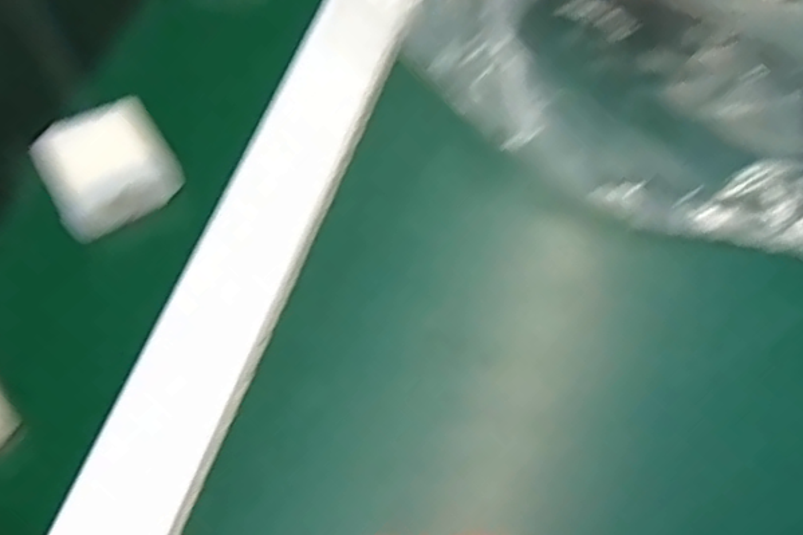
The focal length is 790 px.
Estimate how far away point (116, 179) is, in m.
0.322
